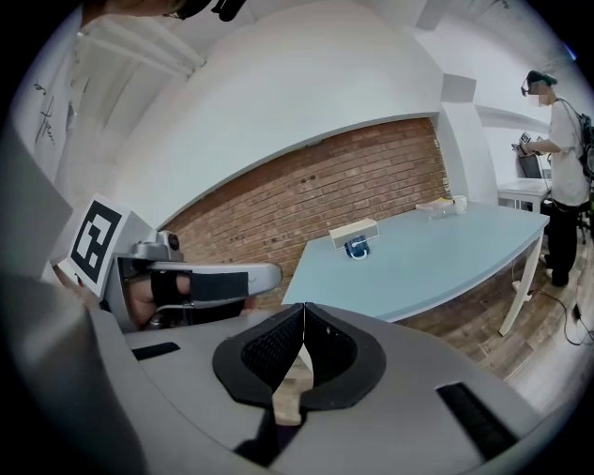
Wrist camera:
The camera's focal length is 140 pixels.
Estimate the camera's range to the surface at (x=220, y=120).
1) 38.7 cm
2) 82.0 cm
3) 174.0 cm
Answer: 2
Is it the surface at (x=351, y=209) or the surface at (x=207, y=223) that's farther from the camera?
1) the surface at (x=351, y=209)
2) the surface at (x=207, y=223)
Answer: 2
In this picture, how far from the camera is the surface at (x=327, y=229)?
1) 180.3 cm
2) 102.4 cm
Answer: 2
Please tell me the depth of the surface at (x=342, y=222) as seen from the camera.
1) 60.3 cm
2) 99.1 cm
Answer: 2
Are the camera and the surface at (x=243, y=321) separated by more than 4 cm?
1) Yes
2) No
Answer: 1
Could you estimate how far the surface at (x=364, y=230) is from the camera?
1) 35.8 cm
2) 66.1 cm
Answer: 2
